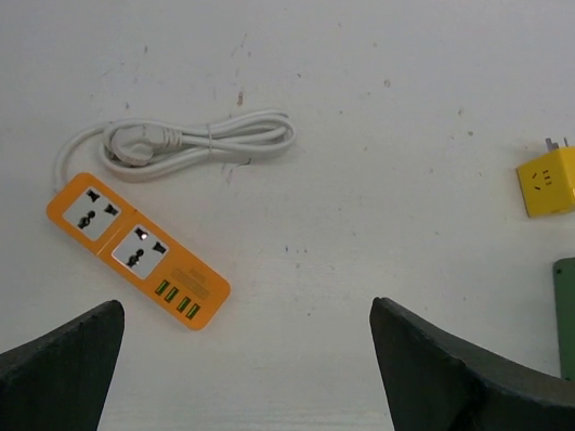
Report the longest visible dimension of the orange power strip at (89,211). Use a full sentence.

The longest measurement of the orange power strip at (89,211) is around 15.7cm.

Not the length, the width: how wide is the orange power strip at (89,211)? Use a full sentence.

The physical width of the orange power strip at (89,211) comes out to 4.7cm.

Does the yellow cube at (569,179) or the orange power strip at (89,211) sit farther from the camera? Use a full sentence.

Between the yellow cube at (569,179) and the orange power strip at (89,211), the one lying at greater depth is the yellow cube.

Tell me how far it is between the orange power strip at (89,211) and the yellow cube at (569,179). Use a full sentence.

The estimated distance from the yellow cube at (569,179) to the orange power strip at (89,211) is 44.1cm.

